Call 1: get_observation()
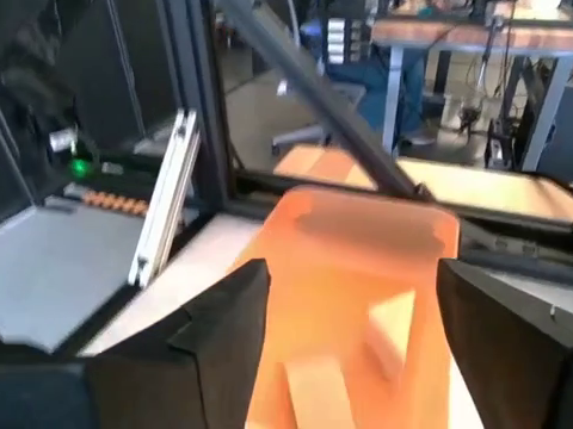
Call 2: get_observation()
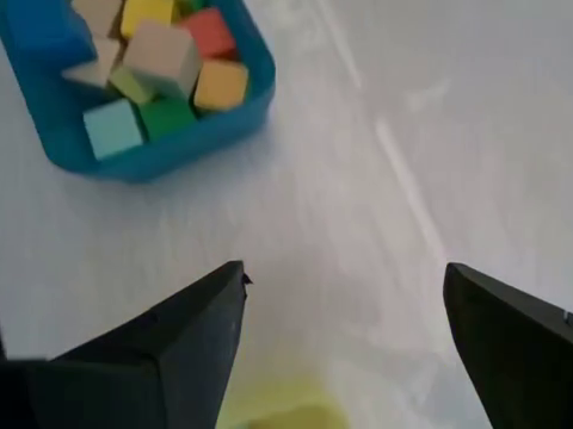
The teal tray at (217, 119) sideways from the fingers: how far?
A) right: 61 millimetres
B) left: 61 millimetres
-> B
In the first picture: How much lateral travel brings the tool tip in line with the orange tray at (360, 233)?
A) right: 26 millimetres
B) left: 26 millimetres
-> A
